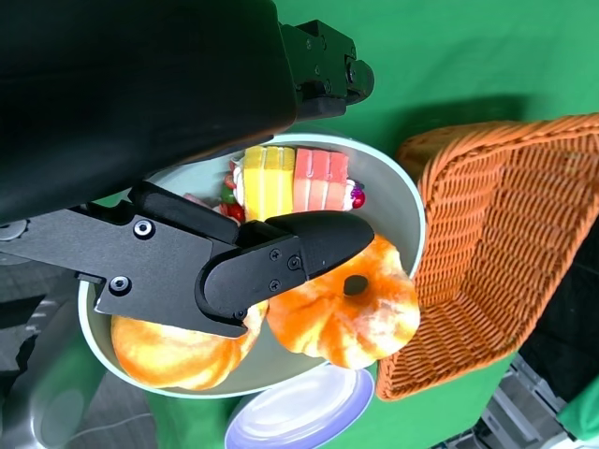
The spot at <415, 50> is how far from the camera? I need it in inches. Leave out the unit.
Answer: 10.5
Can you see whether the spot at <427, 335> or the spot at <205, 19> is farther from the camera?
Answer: spot at <427, 335>
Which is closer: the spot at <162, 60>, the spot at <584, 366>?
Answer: spot at <162, 60>
